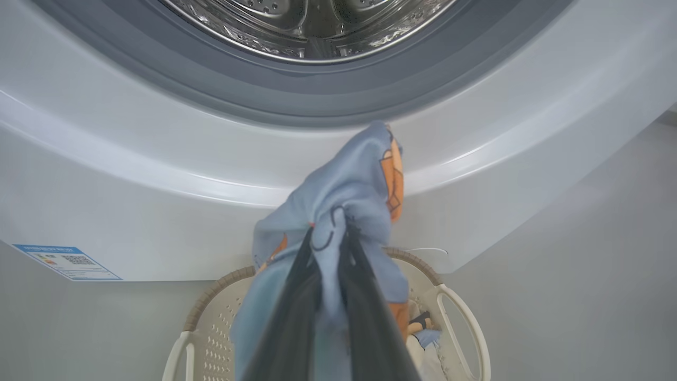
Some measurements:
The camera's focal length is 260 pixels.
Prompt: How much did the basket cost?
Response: Can't tell from the photo

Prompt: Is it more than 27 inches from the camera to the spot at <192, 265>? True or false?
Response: False

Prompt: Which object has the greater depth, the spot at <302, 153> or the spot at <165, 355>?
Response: The spot at <165, 355> is the farther one.

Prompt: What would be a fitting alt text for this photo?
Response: A gripper holds a light blue and orange cloth above a basket in front of a front-loading machine.

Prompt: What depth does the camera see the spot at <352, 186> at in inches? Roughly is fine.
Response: It's roughly 4 inches from the lens.

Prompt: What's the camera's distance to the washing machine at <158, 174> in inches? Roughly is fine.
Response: That's 8 inches.

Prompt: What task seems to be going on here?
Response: Laundry is being moved between a basket and a washing machine.

